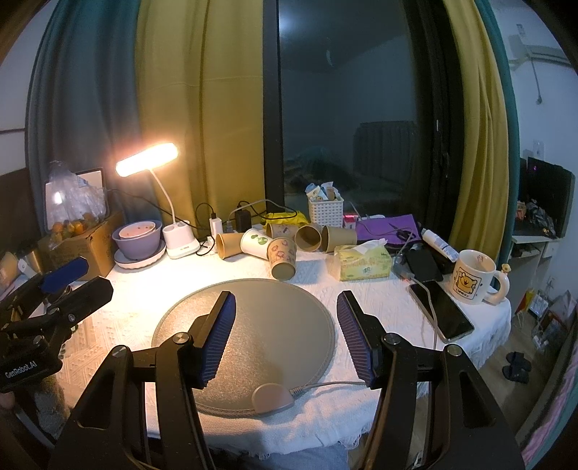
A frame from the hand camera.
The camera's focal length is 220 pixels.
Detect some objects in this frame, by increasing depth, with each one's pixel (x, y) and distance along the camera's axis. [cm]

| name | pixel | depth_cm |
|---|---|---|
| black smartphone | [453, 325] | 28.5 |
| round gray heating mat | [281, 333] | 33.8 |
| yellow tissue pack | [371, 259] | 44.7 |
| black smartphone | [422, 262] | 45.1 |
| white tube bottle | [434, 240] | 47.6 |
| paper cup | [281, 251] | 48.8 |
| purple flower pot | [142, 247] | 52.0 |
| paper cup | [331, 237] | 55.1 |
| paper cup | [253, 242] | 55.9 |
| paper cup | [228, 245] | 56.1 |
| paper cup | [274, 231] | 60.3 |
| white desk lamp | [180, 241] | 61.4 |
| purple pouch | [387, 228] | 61.8 |
| paper cup | [307, 238] | 62.3 |
| white plastic basket | [322, 213] | 64.4 |

